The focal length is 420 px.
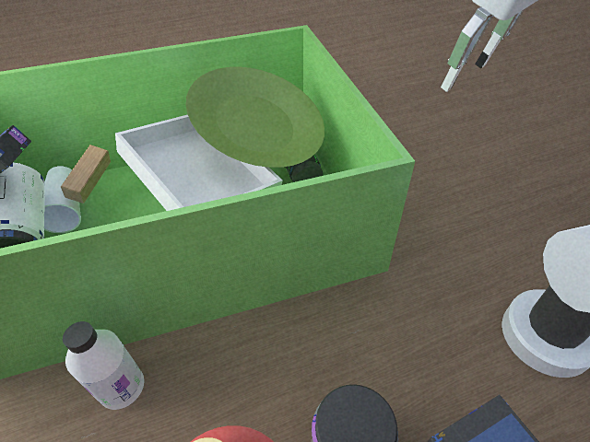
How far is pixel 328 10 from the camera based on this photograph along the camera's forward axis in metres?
1.342

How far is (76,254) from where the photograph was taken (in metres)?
0.439

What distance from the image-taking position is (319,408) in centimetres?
42.7

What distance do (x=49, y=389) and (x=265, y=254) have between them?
32.8cm

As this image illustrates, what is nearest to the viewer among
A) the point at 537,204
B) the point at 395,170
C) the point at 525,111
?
the point at 395,170

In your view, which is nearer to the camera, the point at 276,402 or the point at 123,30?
the point at 276,402

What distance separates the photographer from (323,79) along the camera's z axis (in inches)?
27.91

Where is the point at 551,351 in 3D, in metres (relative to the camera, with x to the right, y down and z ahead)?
(0.322, 0.163, 0.529)

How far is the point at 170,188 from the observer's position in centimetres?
58.8

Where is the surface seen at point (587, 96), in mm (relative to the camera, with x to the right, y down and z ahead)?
(681, -291, 982)

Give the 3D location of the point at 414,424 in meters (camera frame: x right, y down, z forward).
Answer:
(0.143, 0.245, 0.506)

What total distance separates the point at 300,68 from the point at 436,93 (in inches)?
15.10

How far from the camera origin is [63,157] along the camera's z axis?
78.1 centimetres

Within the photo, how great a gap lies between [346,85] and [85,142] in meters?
0.488

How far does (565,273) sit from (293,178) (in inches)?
17.24

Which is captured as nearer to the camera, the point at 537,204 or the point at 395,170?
the point at 395,170

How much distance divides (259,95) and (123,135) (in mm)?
231

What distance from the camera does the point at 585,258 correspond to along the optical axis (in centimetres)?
42.7

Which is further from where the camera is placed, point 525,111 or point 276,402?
point 525,111

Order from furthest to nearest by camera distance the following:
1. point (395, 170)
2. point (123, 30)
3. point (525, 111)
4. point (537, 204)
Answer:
point (123, 30), point (525, 111), point (537, 204), point (395, 170)

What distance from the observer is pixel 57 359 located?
1.837 ft

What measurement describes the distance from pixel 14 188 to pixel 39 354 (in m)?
0.237

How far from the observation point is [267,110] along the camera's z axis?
27.23 inches
